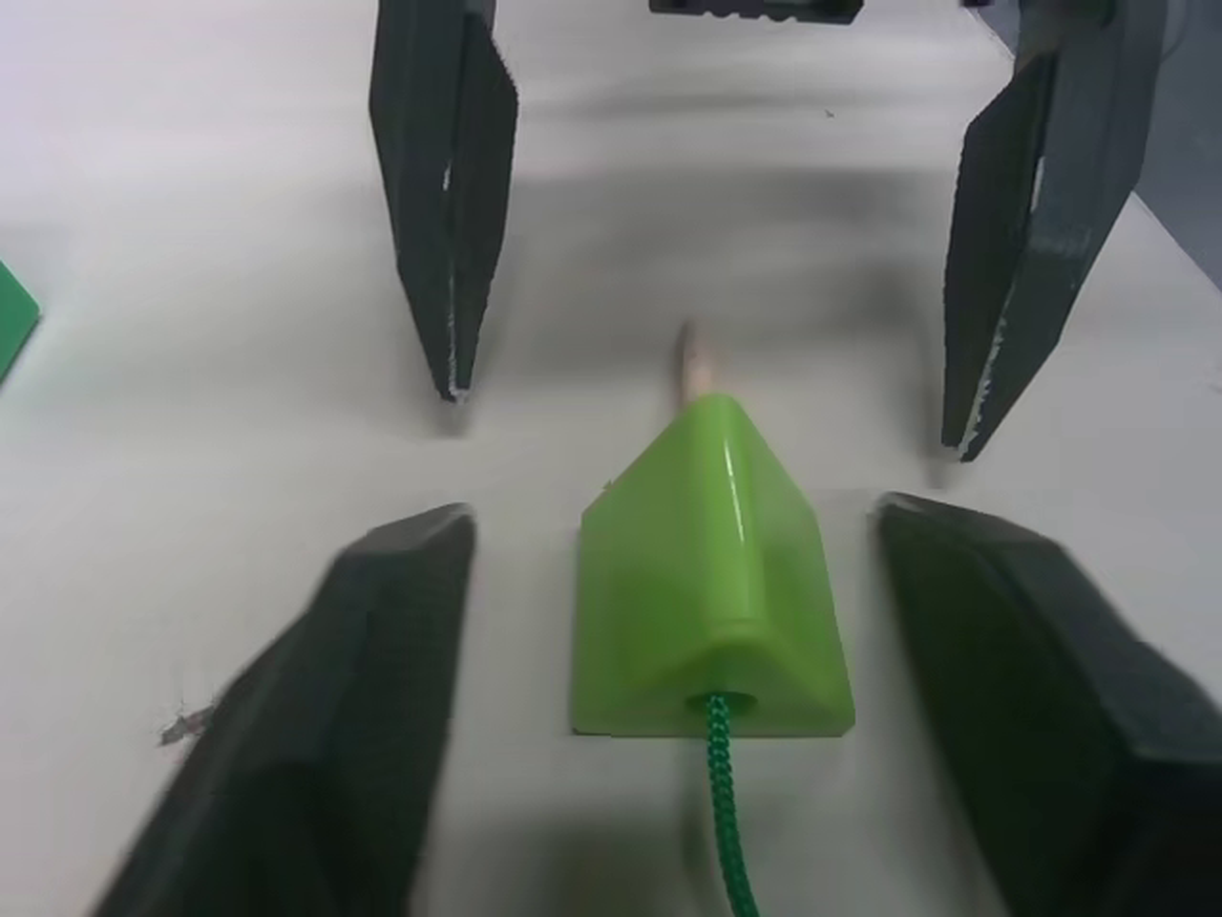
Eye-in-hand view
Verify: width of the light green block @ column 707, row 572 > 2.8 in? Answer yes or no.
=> no
